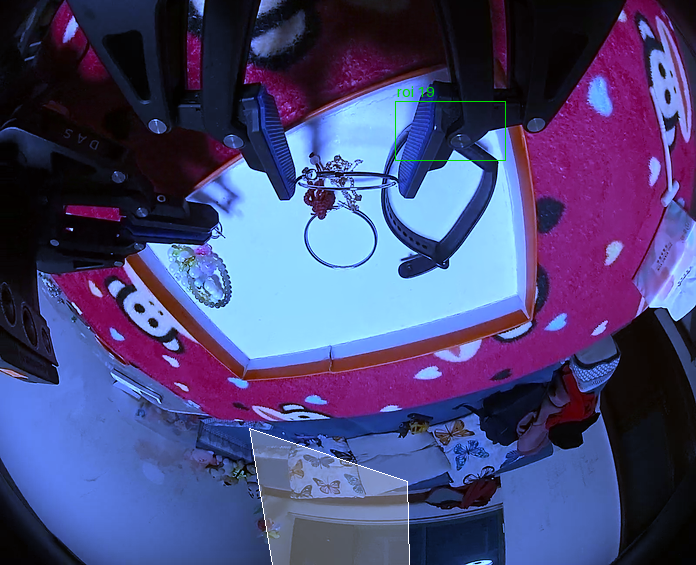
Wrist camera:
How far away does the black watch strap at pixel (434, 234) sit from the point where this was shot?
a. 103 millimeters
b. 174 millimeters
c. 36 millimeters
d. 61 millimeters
b
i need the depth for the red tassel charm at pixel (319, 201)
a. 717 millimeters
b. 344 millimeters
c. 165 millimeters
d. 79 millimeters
c
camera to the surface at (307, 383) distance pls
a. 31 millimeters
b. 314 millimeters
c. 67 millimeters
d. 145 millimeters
b
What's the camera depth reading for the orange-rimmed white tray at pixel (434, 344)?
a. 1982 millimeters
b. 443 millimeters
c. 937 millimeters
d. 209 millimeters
d
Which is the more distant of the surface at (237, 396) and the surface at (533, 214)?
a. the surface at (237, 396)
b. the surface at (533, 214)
a
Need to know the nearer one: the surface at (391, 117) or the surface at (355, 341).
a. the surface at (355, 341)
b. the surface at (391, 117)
b
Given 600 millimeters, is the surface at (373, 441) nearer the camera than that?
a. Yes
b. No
b
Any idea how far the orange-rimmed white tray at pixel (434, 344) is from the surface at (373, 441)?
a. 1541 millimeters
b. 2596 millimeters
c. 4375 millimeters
a
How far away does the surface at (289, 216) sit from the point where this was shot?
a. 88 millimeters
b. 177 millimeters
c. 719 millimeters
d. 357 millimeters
b
